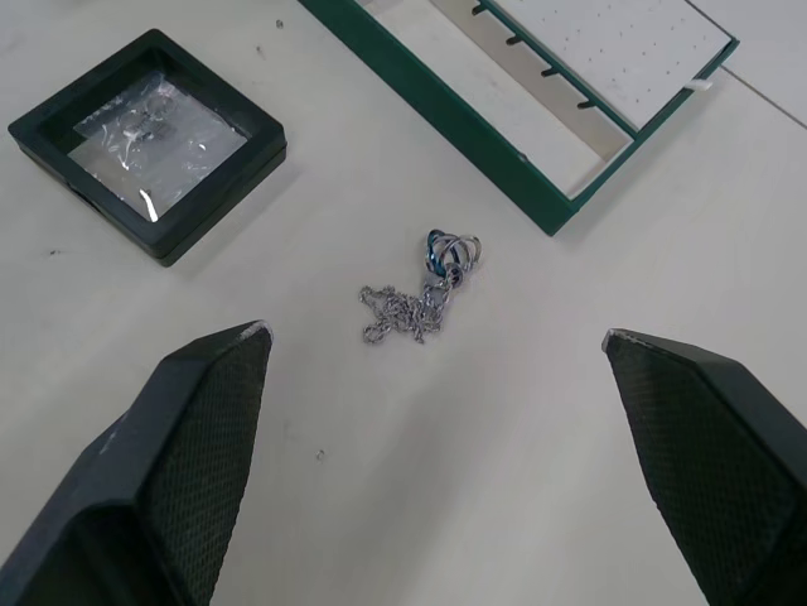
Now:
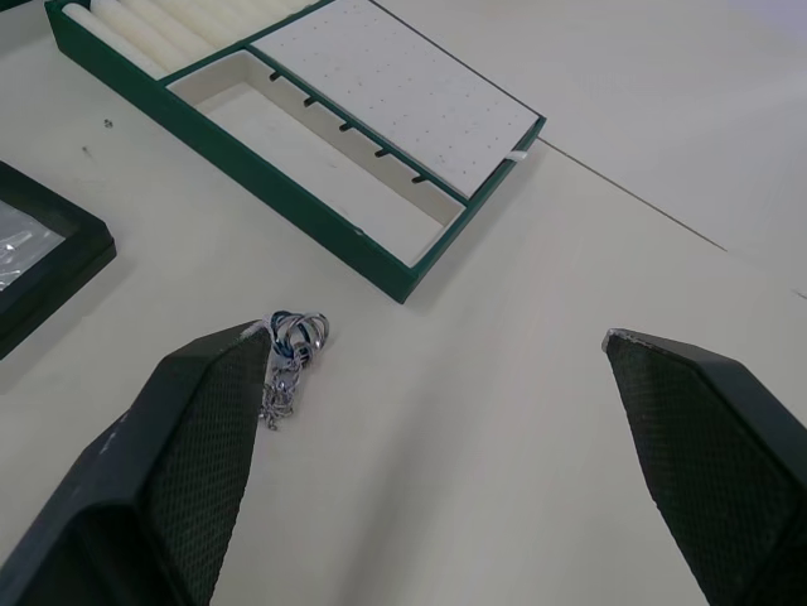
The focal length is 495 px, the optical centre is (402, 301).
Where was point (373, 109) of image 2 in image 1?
[546, 21]
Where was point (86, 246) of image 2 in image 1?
[265, 149]
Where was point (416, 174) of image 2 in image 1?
[584, 99]
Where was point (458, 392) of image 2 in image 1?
[599, 332]
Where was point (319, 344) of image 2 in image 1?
[469, 266]
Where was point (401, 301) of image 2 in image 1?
[551, 234]
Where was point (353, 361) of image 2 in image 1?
[500, 288]
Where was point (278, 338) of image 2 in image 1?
[433, 256]
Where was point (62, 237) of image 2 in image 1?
[245, 139]
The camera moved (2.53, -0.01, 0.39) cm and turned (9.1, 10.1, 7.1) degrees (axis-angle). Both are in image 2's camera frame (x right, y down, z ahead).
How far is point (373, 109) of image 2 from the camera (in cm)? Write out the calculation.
Same point in image 1: (546, 21)
Lens distortion: small
Without the rotation = (546, 21) rotated by (-9.1, -10.1, -7.1) degrees = (421, 114)
Shift in x = 421 − 373 = 48 px
Pixels from centre = 421 − 402 = 19 px
Depth = (focal length × move right − pixels from centre × move ahead) ÷ shift = (495 × 2.53 − 19 × 0.39) ÷ 48 = (1252.35 − 7.41) ÷ 48 = 1244.94 ÷ 48 = 25.9 cm
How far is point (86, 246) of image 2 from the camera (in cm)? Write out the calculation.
Same point in image 1: (265, 149)
Lens distortion: small
Without the rotation = (265, 149) rotated by (-9.1, -10.1, -7.1) degrees = (158, 248)
Shift in x = 158 − 86 = 72 px
Pixels from centre = 158 − 402 = -244 px
Depth = (focal length × move right − pixels from centre × move ahead) ÷ shift = (495 × 2.53 − (-244) × 0.39) ÷ 72 = (1252.35 − (-95.16)) ÷ 72 = 1347.51 ÷ 72 = 18.7 cm
